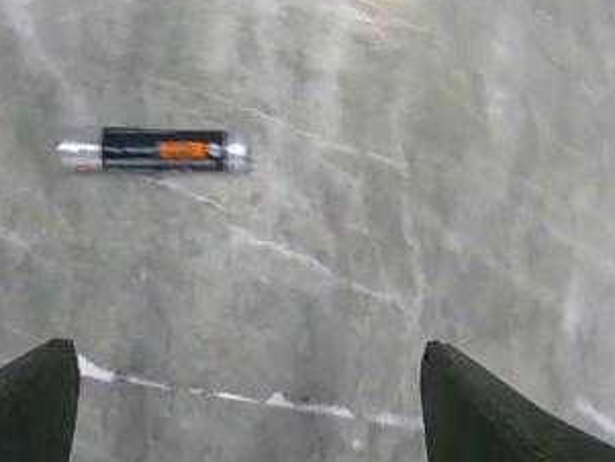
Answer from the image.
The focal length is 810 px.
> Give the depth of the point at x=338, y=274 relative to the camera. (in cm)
roughly 20.2 cm
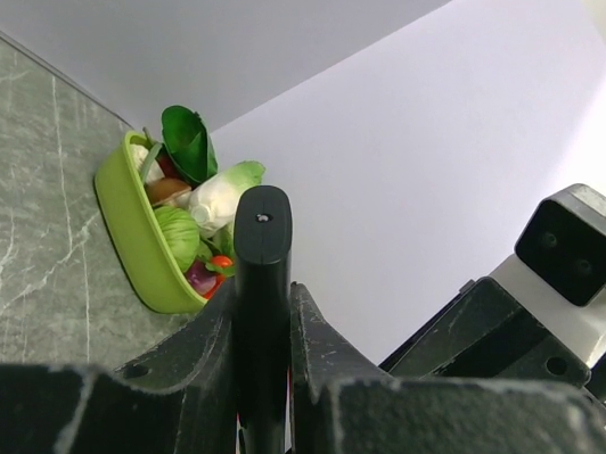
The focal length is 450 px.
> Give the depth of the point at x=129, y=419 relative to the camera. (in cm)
roughly 4.5 cm
